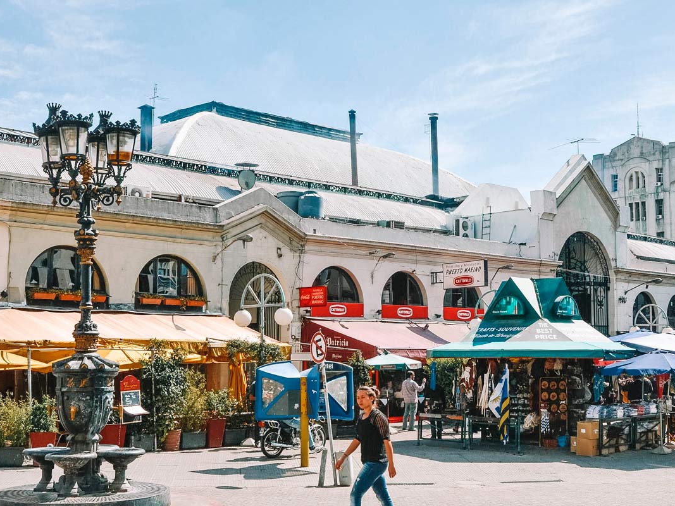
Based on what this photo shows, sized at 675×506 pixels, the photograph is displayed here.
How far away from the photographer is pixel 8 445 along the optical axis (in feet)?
59.2

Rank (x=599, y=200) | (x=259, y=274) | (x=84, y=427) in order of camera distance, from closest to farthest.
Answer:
(x=84, y=427) < (x=259, y=274) < (x=599, y=200)

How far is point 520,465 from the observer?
18500 millimetres

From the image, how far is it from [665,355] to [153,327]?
13.4 metres

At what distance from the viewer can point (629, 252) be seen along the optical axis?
45.2m

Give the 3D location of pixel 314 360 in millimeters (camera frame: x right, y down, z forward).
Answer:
(-440, 2089, 17326)

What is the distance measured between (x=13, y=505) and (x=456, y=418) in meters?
13.2

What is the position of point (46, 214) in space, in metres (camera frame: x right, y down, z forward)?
(-7.82, -1.03, 24.21)

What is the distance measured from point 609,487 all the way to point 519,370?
270 inches

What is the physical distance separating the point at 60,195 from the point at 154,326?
964 centimetres

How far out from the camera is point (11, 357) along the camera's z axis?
1969 centimetres

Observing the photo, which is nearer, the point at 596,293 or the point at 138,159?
the point at 138,159

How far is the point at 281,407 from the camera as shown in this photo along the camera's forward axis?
19531 millimetres

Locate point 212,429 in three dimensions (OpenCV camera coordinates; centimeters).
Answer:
(-301, 426, 2170)

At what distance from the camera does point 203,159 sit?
3609cm

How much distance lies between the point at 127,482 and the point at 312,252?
18685mm

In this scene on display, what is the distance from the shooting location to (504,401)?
70.5 ft

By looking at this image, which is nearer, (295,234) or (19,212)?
(19,212)

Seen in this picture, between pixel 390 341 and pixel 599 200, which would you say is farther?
pixel 599 200

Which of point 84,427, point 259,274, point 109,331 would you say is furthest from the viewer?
point 259,274

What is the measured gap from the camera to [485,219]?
40862 millimetres

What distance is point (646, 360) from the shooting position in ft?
72.9

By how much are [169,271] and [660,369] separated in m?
14.2
